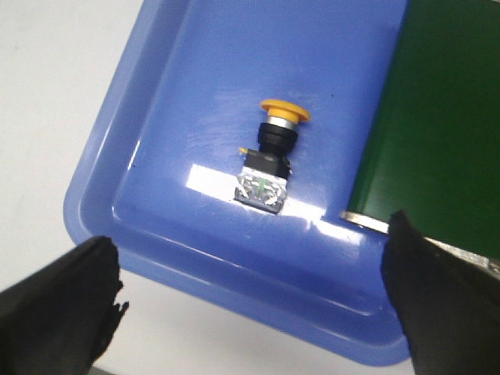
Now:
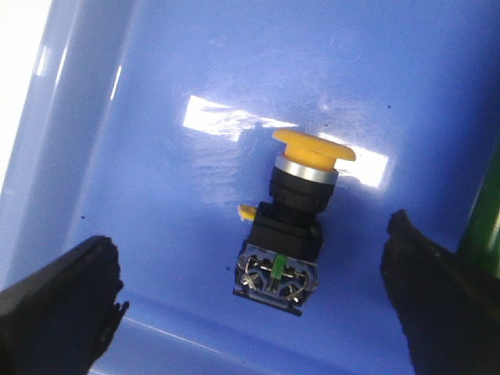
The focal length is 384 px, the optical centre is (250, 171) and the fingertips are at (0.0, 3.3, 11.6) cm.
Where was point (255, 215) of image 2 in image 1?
[248, 150]
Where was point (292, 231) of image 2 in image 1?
[271, 158]
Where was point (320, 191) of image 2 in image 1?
[289, 134]
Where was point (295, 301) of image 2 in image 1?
[273, 204]
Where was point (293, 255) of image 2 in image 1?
[271, 173]
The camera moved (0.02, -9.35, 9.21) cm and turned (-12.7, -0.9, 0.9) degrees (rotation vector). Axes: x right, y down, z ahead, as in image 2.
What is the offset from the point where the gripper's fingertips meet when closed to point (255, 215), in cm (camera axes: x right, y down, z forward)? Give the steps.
Match in image 1: (248, 150)
Lens distortion: small
Corrected for the turn = (248, 150) rotated by (12.7, 0.9, -0.9) degrees = (253, 62)
Shift in y = 62 − 215 = -153 px
Pixels from centre = 62 − 171 = -109 px
Depth = (focal length × move down − pixels from centre × move ahead) / shift = (384 × (-9.35) − (-109) × 9.21) / (-153) = (-3590.4 − (-1003.89)) / (-153) = -2586.51 / (-153) = 16.9 cm
Right of the camera = (x − centre x) × depth / focal length = (255 − 250) × 16.9 / 384 = 0.2 cm
Down from the camera = (y − centre y) × depth / focal length = (215 − 171) × 16.9 / 384 = 1.9 cm
Offset = (right, down, depth) − fingertips = (0.2, 1.9, 16.9) − (0.0, 3.3, 11.6) = (0.2, -1.4, 5.3) cm
Would closing now pinch that exact spot? no
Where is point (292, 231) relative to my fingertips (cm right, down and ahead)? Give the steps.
Match in image 1: (271, 158)
Lens distortion: small
Corrected for the turn = (271, 158) rotated by (12.7, 0.9, -0.9) degrees = (277, 70)
Shift in y = 70 − 231 = -161 px
Pixels from centre = 70 − 171 = -101 px
Depth = (focal length × move down − pixels from centre × move ahead) / shift = (384 × (-9.35) − (-101) × 9.21) / (-161) = (-3590.4 − (-930.21)) / (-161) = -2660.19 / (-161) = 16.5 cm
Right of the camera = (x − centre x) × depth / focal length = (292 − 250) × 16.5 / 384 = 1.8 cm
Down from the camera = (y − centre y) × depth / focal length = (231 − 171) × 16.5 / 384 = 2.6 cm
Offset = (right, down, depth) − fingertips = (1.8, 2.6, 16.5) − (0.0, 3.3, 11.6) = (1.8, -0.7, 4.9) cm
Would closing now pinch that exact spot? no
